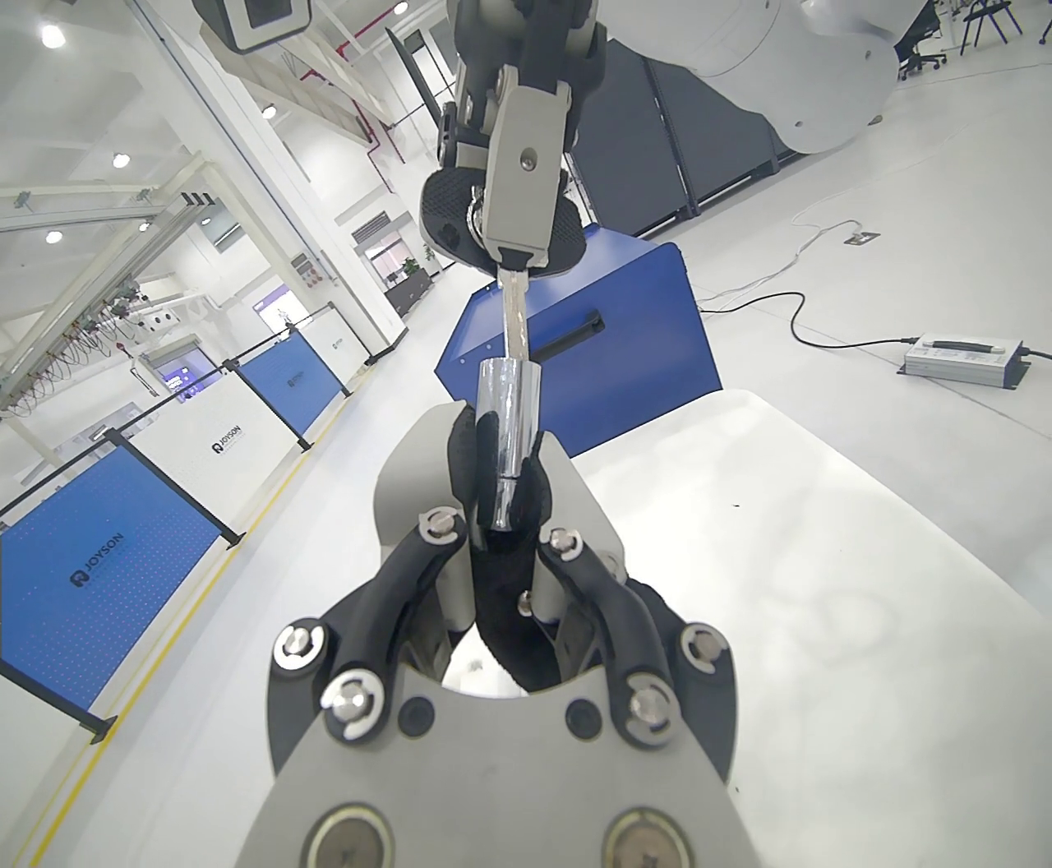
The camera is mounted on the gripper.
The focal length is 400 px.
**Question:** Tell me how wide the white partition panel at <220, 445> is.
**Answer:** 37.0 in

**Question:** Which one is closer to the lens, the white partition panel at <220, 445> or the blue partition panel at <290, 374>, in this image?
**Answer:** the white partition panel

